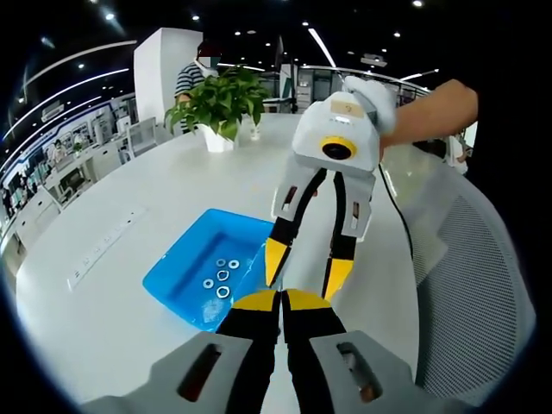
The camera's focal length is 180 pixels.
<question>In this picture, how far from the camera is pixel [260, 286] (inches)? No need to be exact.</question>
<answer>Pixel [260, 286] appears at a camera distance of 9 in.</answer>
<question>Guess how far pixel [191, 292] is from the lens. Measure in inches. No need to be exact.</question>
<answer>The estimated depth of pixel [191, 292] from the camera is 8 in.</answer>
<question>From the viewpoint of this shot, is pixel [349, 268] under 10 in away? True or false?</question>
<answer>true</answer>
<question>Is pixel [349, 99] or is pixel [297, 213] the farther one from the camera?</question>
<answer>In terms of distance to the camera, between pixel [349, 99] and pixel [297, 213] the larger belongs to pixel [297, 213].</answer>
